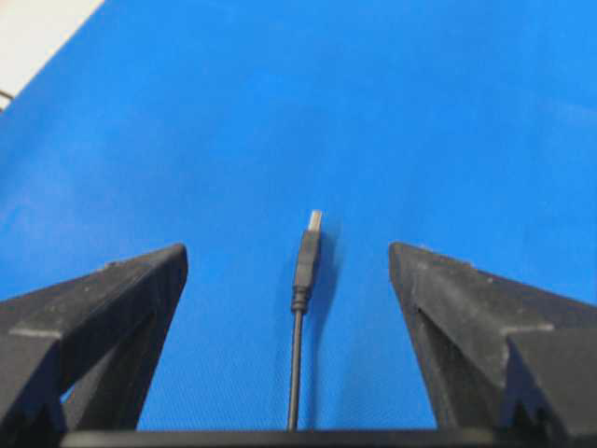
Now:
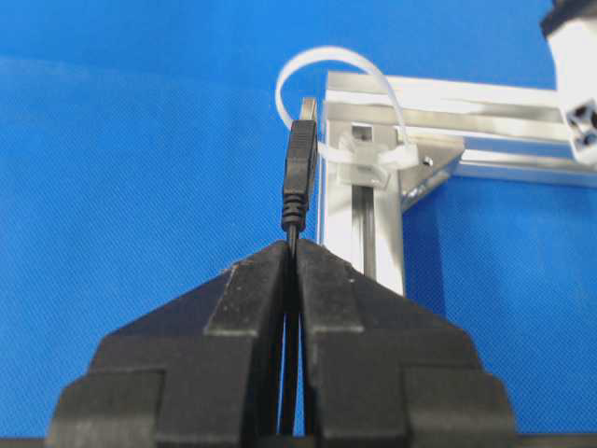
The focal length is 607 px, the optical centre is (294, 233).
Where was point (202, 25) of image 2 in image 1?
[526, 30]
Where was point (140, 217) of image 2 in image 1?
[477, 167]
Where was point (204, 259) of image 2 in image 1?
[534, 210]
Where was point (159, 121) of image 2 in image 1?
[492, 97]
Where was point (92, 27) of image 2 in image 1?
[430, 18]
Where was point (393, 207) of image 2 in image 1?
out of view
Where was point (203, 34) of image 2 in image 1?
[528, 36]
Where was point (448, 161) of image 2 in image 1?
out of view
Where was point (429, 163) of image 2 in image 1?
out of view
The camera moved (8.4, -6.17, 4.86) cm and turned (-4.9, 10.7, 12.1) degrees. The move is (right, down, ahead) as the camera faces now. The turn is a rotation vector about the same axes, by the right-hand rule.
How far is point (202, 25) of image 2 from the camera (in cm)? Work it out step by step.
Match in image 1: (526, 30)
Lens distortion: small
With the camera's turn undone = (526, 30) rotated by (4.9, -10.7, -12.1) degrees = (358, -51)
Parallax in x = 358 − 202 = 156 px
Pixels from centre = 358 − 294 = 64 px
Depth = (focal length × move right − pixels from centre × move ahead) ÷ parallax = (607 × 8.4 − 64 × 4.86) ÷ 156 = (5098.8 − 311.04) ÷ 156 = 4787.76 ÷ 156 = 30.7 cm
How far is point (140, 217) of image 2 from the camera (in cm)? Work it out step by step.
Match in image 1: (477, 167)
Lens distortion: small
With the camera's turn undone = (477, 167) rotated by (4.9, -10.7, -12.1) degrees = (338, 93)
Parallax in x = 338 − 140 = 198 px
Pixels from centre = 338 − 294 = 44 px
Depth = (focal length × move right − pixels from centre × move ahead) ÷ parallax = (607 × 8.4 − 44 × 4.86) ÷ 198 = (5098.8 − 213.84) ÷ 198 = 4884.96 ÷ 198 = 24.7 cm
